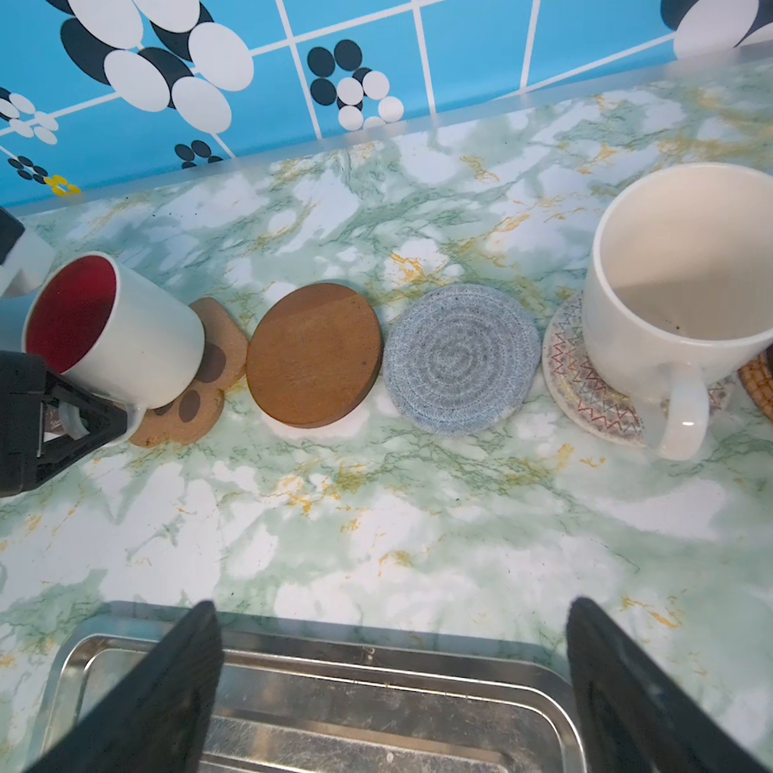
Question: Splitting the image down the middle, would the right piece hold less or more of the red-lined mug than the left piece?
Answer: less

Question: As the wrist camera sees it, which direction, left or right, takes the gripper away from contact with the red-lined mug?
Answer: right

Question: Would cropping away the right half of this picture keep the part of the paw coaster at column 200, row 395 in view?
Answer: yes

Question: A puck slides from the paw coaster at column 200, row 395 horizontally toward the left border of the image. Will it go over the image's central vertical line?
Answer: no

